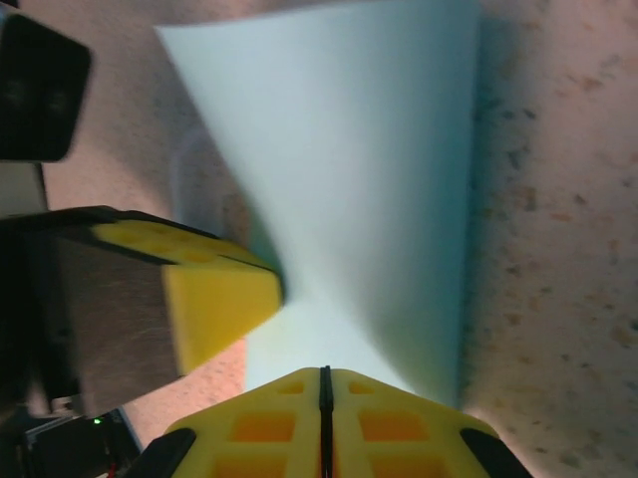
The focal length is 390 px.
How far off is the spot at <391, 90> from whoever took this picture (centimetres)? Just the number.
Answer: 9.3
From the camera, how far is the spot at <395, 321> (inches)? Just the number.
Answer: 4.1
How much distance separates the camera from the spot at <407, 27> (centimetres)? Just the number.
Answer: 8.6
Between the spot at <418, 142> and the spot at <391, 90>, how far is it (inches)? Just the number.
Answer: 0.6
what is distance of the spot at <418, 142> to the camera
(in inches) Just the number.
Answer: 3.5
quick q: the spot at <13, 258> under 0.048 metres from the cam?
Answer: No.
